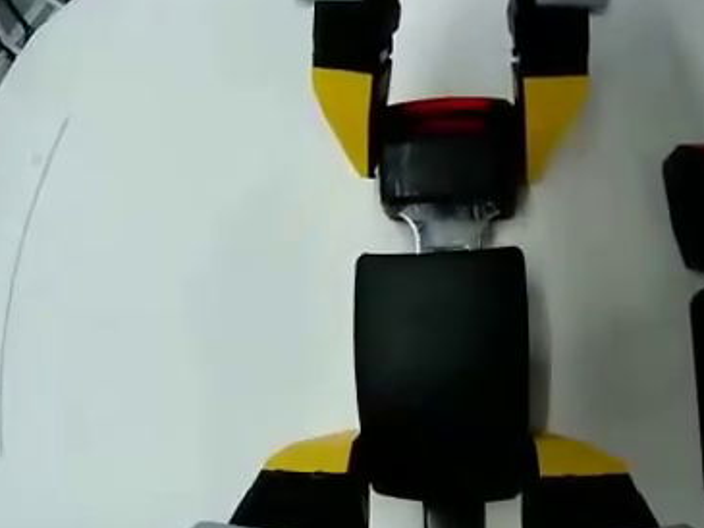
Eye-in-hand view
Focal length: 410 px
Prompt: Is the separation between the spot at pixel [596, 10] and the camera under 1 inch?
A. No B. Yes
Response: A. No

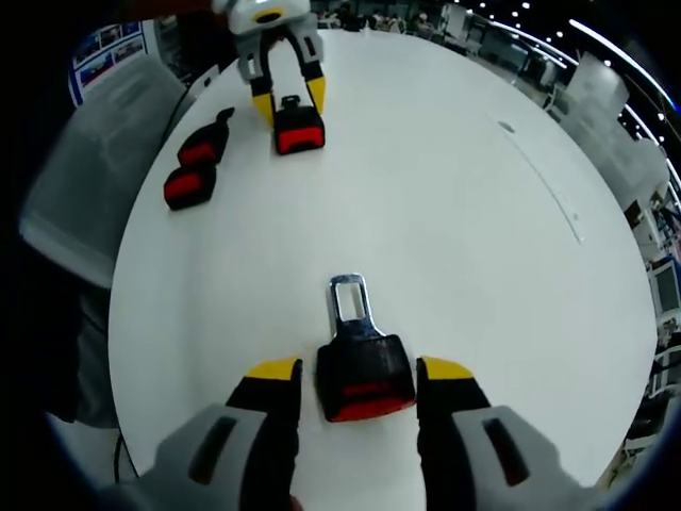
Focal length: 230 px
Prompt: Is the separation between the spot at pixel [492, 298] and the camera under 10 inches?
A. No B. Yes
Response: B. Yes

